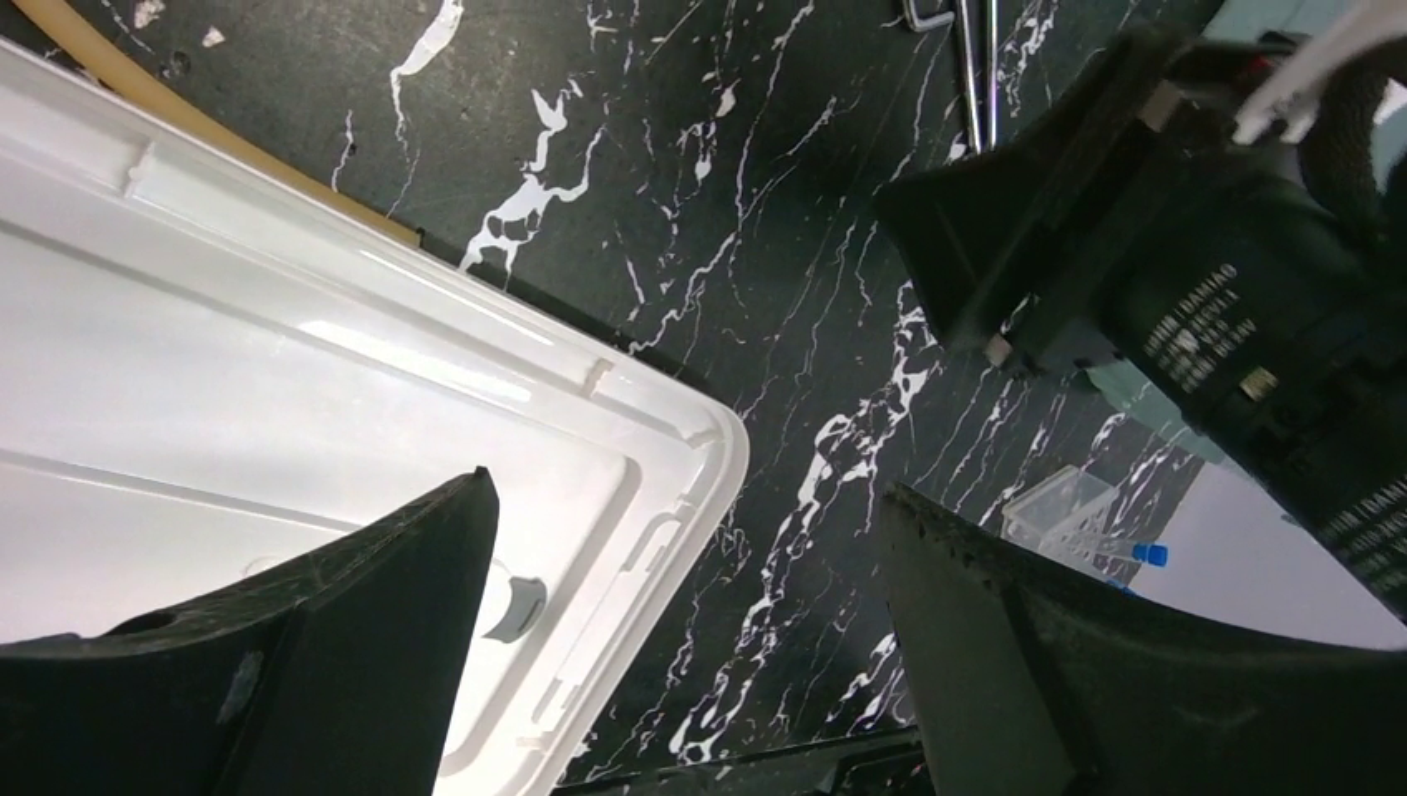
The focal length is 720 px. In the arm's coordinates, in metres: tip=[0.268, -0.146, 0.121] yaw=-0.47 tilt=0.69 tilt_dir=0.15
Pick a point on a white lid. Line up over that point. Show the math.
White lid: at (266, 373)
Going straight down, the gripper lands at: (511, 342)
Gap right in the picture ≈ -0.064 m
Gap up in the picture ≈ 0.003 m
Picture right, in the arm's axes = (cos(yaw), sin(yaw)) = (cos(-0.47), sin(-0.47)) = (0.892, -0.453)
Picture up, in the arm's axes = (-sin(yaw), cos(yaw)) = (0.453, 0.892)
Move = gap right * picture right + gap up * picture up = -0.064 * (0.892, -0.453) + 0.003 * (0.453, 0.892) = (-0.056, 0.032) m
Goal = tip + move = (0.268, -0.146) + (-0.056, 0.032) = (0.212, -0.114) m
Length of the move = sqrt((-0.056)^2 + 0.032^2) = 0.064 m
Lined up to begin with (within 0.02 m)? 0.064 >= 0.02, so no
